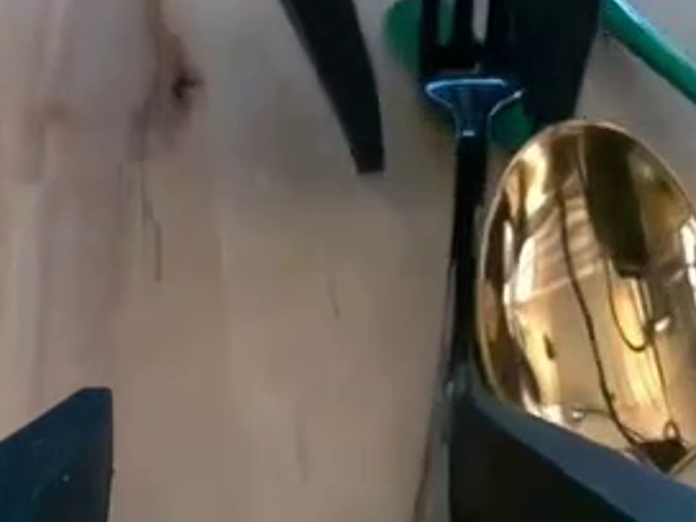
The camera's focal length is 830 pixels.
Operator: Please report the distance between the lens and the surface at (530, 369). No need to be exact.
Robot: 117 mm
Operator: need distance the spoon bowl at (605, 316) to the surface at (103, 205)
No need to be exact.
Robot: 99 mm
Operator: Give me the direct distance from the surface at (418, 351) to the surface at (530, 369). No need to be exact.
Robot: 26 mm
